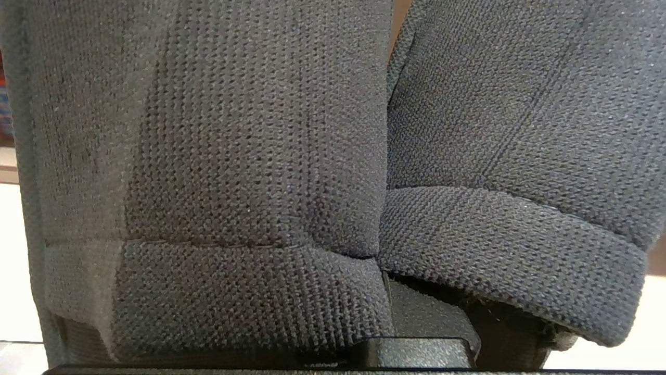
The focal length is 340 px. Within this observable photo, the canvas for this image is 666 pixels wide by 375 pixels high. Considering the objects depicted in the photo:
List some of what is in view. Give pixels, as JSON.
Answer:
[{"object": "slippers", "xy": [207, 157]}]

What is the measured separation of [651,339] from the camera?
2.456 ft
